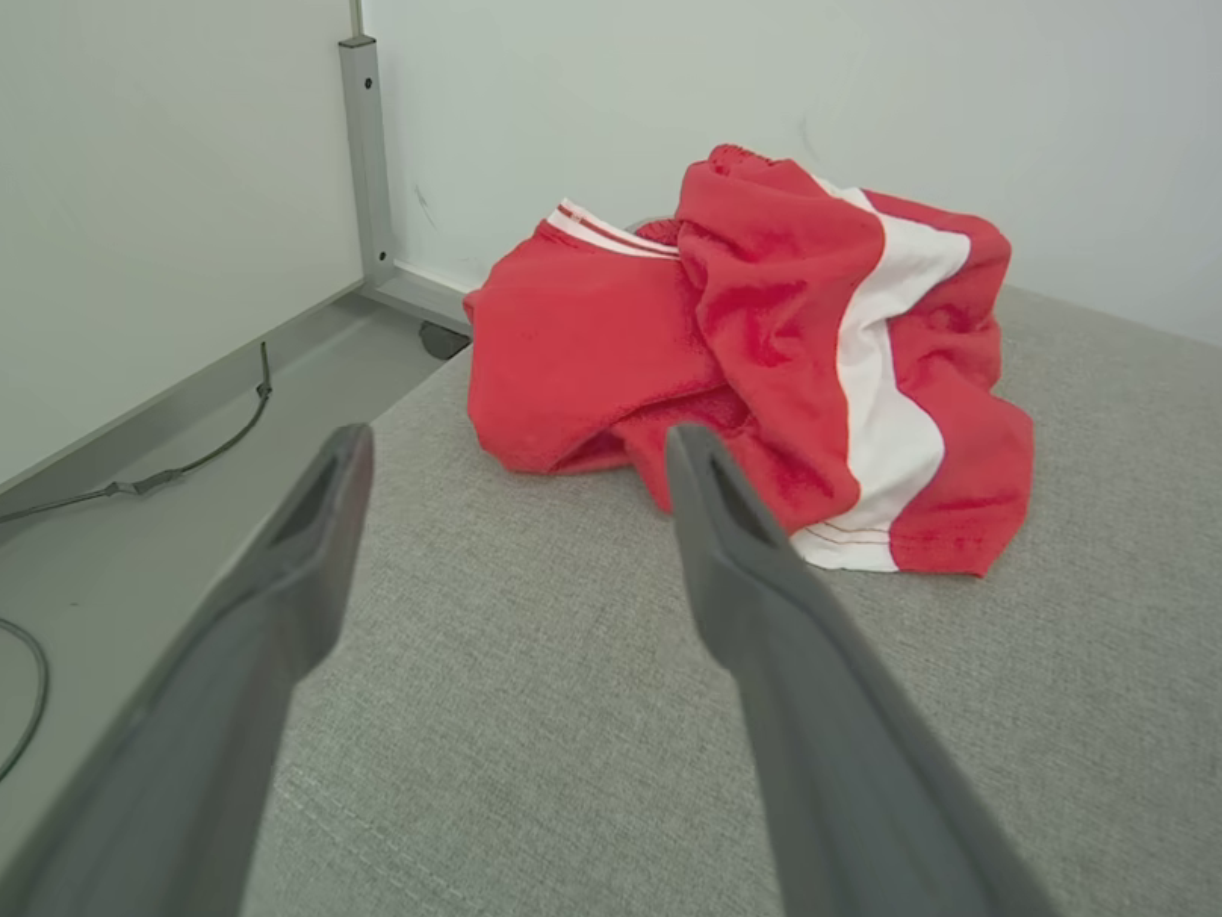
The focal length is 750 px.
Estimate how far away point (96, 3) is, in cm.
58.8
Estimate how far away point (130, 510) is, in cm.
78.3
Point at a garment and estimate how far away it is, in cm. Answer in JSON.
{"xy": [755, 344], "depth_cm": 28.9}
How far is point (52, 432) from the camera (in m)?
0.69
